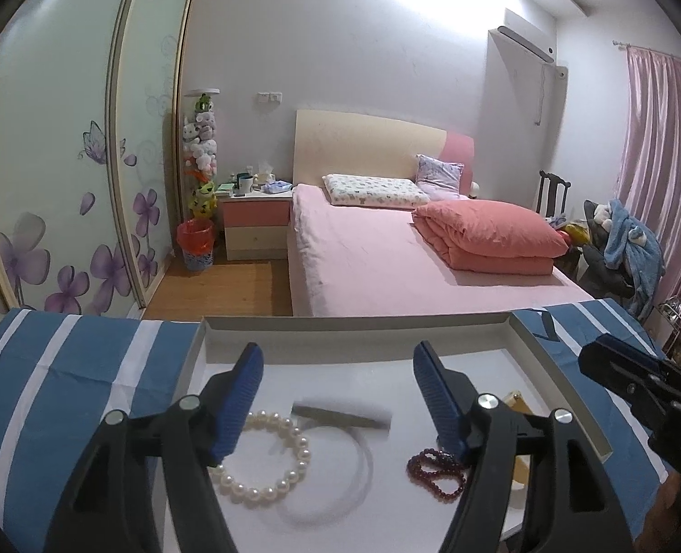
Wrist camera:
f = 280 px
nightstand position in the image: (x=256, y=222)
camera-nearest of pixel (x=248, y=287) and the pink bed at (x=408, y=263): The pink bed at (x=408, y=263)
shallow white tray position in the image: (x=194, y=359)
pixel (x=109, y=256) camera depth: 97.1 cm
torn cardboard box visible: No
